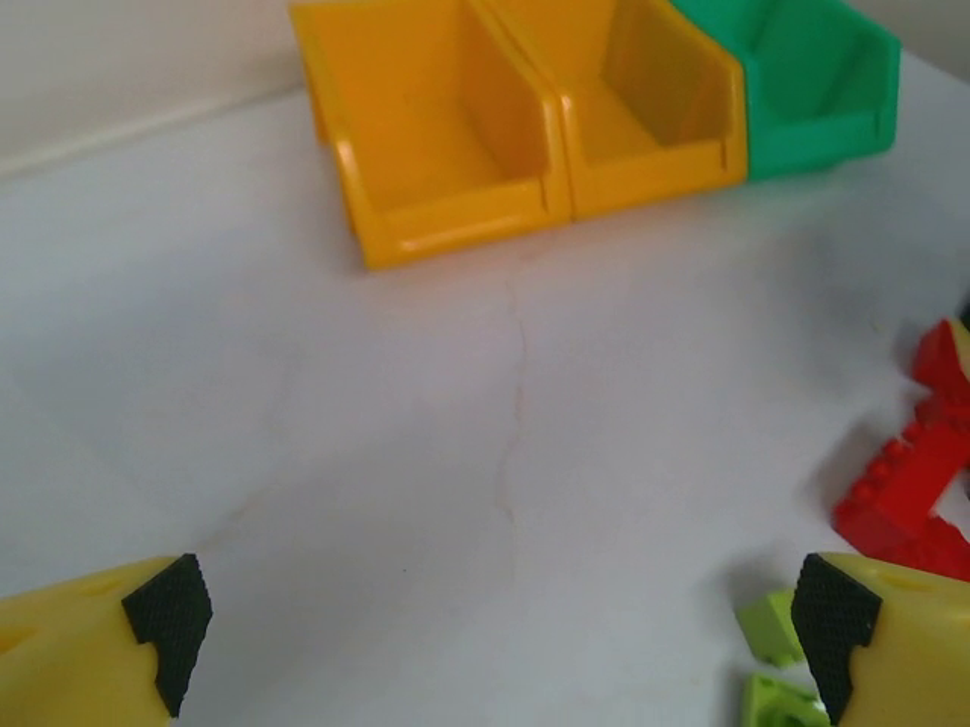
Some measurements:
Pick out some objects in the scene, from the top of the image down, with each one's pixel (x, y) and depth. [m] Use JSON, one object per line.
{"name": "green plastic bin", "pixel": [822, 76], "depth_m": 0.425}
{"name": "yellow plastic bin", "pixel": [650, 106], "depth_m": 0.424}
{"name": "yellow plastic bin", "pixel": [443, 137], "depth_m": 0.417}
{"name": "red toy brick", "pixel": [898, 491], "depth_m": 0.253}
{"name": "red toy brick", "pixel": [940, 547], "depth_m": 0.249}
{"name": "lime green toy brick", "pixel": [769, 630], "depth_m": 0.228}

